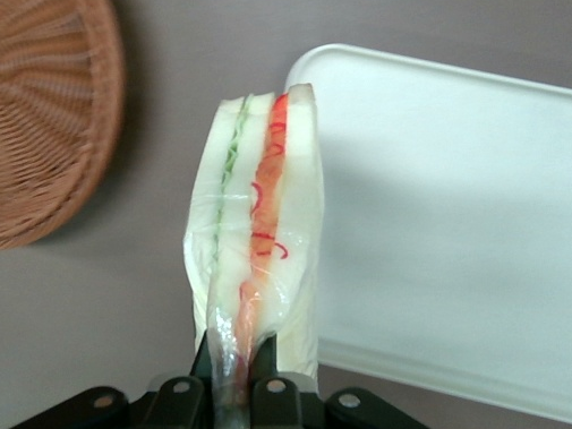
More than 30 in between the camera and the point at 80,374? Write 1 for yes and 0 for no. 0
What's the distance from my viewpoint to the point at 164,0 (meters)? Approximately 0.335 m
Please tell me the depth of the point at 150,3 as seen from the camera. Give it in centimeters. Approximately 33.7 cm
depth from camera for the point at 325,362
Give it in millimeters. Approximately 405 mm
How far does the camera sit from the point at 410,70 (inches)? Approximately 12.9 in
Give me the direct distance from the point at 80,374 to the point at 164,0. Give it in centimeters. Approximately 36.8 cm
